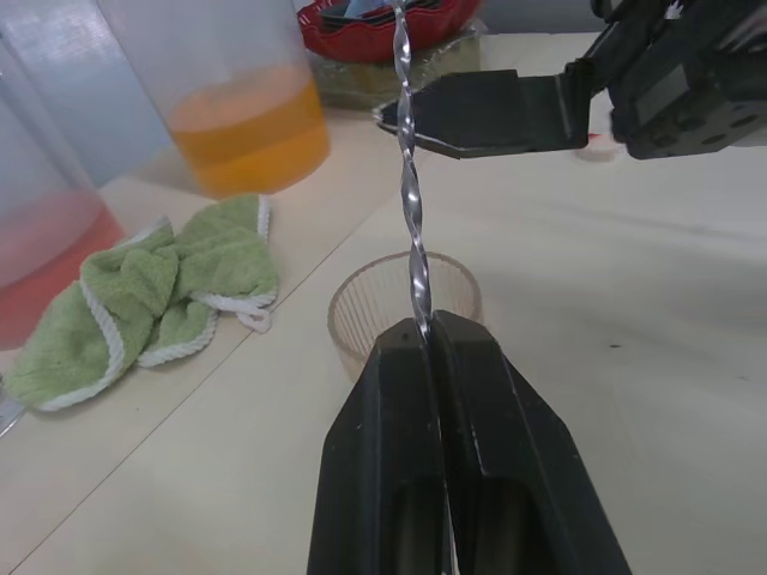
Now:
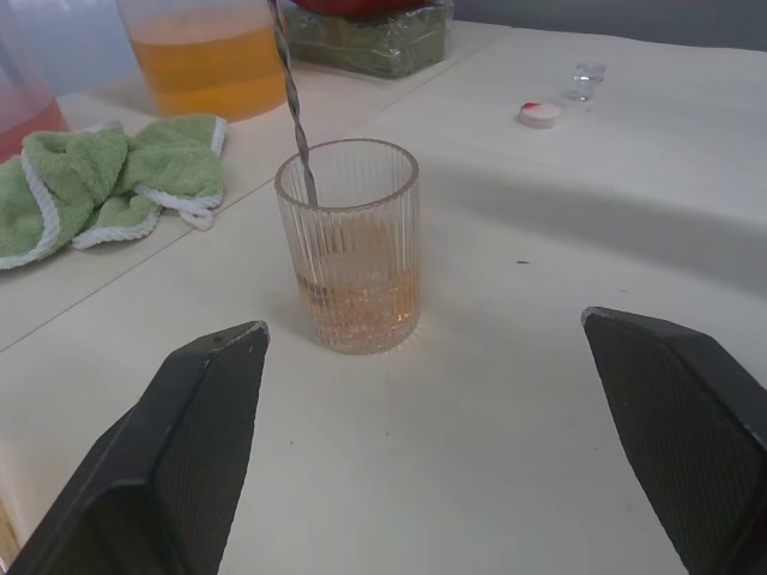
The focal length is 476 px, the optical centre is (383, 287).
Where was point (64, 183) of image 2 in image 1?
[122, 305]
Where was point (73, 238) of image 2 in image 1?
[138, 358]
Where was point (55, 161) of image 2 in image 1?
[112, 287]
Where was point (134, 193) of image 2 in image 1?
[190, 299]
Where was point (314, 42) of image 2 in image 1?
[345, 90]
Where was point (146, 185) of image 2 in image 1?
[201, 290]
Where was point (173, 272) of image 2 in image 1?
[239, 387]
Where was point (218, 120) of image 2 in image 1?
[261, 198]
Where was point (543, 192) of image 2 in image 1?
[621, 248]
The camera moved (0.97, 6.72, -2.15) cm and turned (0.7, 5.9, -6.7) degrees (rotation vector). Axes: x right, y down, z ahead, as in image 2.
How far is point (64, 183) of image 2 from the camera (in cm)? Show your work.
In image 1: (122, 305)
Lens distortion: small
With the camera's turn undone = (122, 305) rotated by (-0.7, -5.9, 6.7) degrees = (54, 277)
Disparity in y = 277 - 183 = 94 px
Pixels from centre = 277 - 287 = -10 px
Depth = (focal length * move down - pixels from centre * move ahead) / disparity = (476 * 6.72 - (-10) * (-2.15)) / 94 = (3198.72 - 21.5) / 94 = 3177.22 / 94 = 33.8 cm
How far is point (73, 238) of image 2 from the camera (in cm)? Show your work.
In image 1: (138, 358)
Lens distortion: small
With the camera's turn undone = (138, 358) rotated by (-0.7, -5.9, 6.7) degrees = (64, 335)
Disparity in y = 335 - 238 = 97 px
Pixels from centre = 335 - 287 = 48 px
Depth = (focal length * move down - pixels from centre * move ahead) / disparity = (476 * 6.72 - 48 * (-2.15)) / 97 = (3198.72 - (-103.2)) / 97 = 3301.92 / 97 = 34.0 cm
